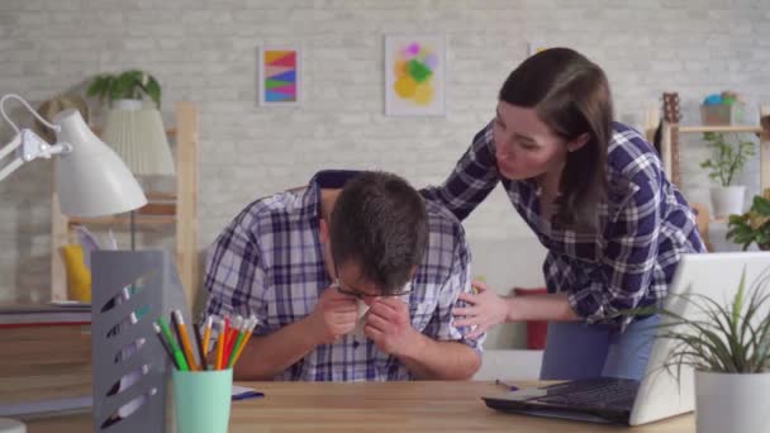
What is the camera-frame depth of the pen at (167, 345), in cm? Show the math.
Edge pixels: (154, 322), (178, 368)
Real span across the line of sight ≈ 7.4 cm
Span in the image = sqrt((178 - 154)^2 + (368 - 322)^2) = 52 px
Focal length ≈ 1600 px
Distance = focal length * real span / span in the image = 1600 * 7.4 / 52 = 227.7 cm
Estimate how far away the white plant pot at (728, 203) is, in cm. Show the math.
Edge pixels: (711, 201), (744, 201)
Real span across the line of sight ≈ 16.3 cm
Span in the image = 744 - 711 = 33 px
Distance = focal length * real span / span in the image = 1600 * 16.3 / 33 = 790.3 cm
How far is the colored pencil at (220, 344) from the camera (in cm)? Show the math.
Edge pixels: (222, 319), (217, 370)
Real span across the line of sight ≈ 7.4 cm
Span in the image = sqrt((222 - 217)^2 + (370 - 319)^2) = 51 px
Distance = focal length * real span / span in the image = 1600 * 7.4 / 51 = 232.2 cm
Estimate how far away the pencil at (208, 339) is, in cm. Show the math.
Edge pixels: (209, 316), (205, 357)
Real span across the line of sight ≈ 6.3 cm
Span in the image = sqrt((209 - 205)^2 + (357 - 316)^2) = 41 px
Distance = focal length * real span / span in the image = 1600 * 6.3 / 41 = 245.9 cm
